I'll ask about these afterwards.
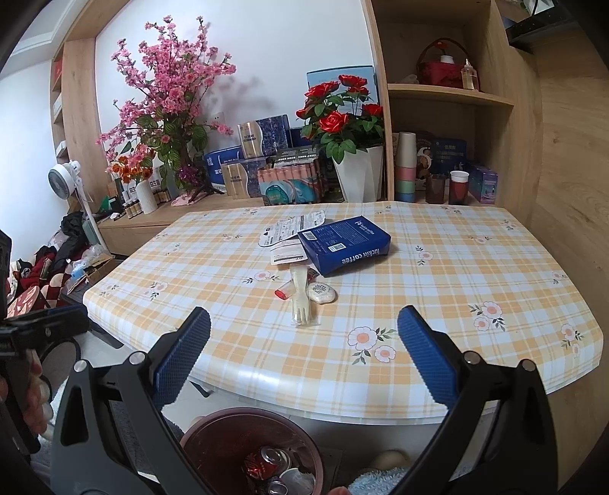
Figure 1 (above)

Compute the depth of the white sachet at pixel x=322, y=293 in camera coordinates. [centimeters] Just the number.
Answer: 35.5
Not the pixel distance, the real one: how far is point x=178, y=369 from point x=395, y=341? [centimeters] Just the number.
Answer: 27.0
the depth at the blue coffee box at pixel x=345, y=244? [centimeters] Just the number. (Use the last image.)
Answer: 42.1
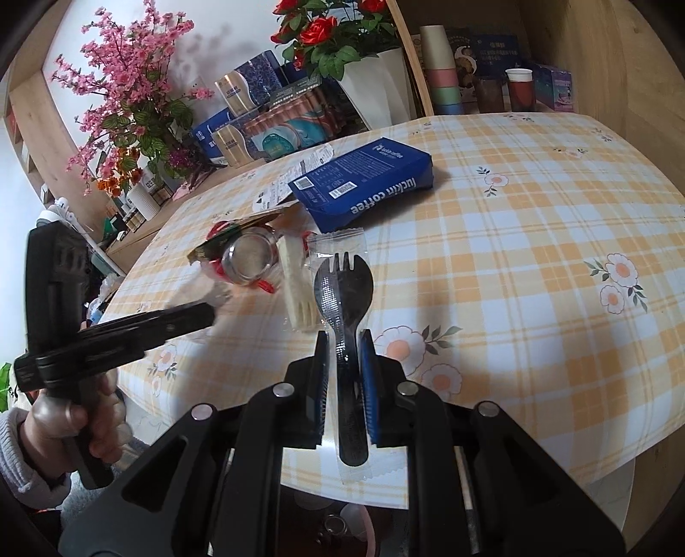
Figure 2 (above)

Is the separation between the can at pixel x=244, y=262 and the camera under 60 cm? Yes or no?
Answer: yes
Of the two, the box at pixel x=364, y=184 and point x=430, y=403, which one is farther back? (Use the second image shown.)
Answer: box at pixel x=364, y=184
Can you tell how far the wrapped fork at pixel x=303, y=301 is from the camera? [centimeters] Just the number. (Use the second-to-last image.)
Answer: 36.0
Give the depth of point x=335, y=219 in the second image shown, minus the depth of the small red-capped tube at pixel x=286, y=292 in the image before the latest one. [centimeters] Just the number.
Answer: -12.4
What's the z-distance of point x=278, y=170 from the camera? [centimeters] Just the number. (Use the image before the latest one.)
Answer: 73.2
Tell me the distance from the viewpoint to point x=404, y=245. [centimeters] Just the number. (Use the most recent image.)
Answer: 24.1
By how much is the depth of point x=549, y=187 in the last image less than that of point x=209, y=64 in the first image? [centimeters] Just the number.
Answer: 66.7
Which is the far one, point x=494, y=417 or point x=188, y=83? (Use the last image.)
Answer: point x=188, y=83
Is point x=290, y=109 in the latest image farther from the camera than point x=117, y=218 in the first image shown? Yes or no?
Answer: no
